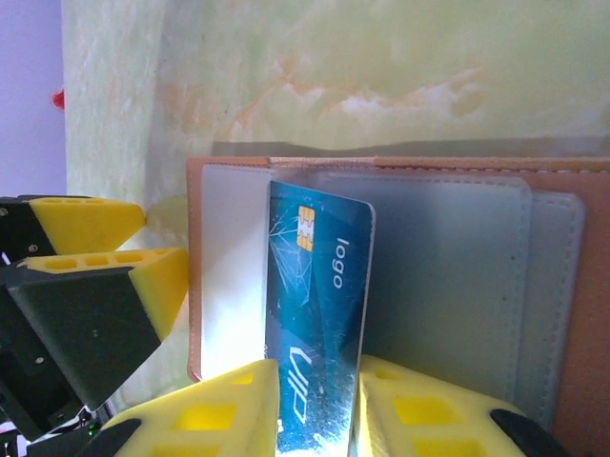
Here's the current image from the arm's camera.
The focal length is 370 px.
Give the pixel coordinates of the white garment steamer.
No white garment steamer in view, so I can't say.
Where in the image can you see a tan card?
No tan card in view, so I can't say.
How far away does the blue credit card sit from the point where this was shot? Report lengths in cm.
9.0 centimeters.
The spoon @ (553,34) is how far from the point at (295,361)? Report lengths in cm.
The camera can't see the spoon from here.
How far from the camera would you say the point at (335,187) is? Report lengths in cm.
10.9 centimeters.
